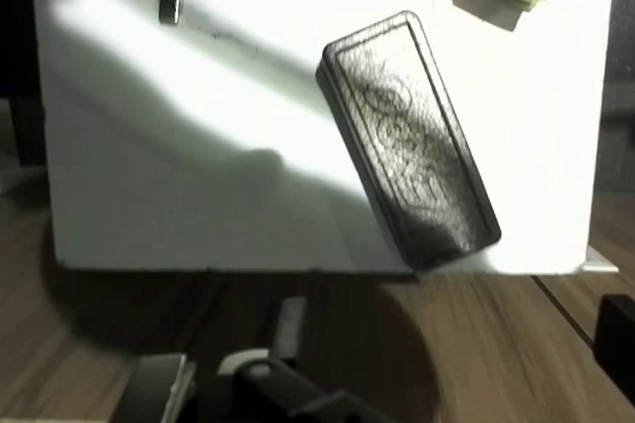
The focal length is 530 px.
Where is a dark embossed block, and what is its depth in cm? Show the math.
Location: (380, 82)
Opposite edges: (361, 31), (451, 261)
Apparent span = √((451 - 361)² + (261 - 31)²) = 247 px
True span ≈ 13.0 cm
Depth = focal length × true span / apparent span = 530 × 13.0 / 247 = 27.9 cm
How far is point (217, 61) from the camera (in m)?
0.278
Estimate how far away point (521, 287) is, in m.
0.737
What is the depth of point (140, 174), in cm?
29.1
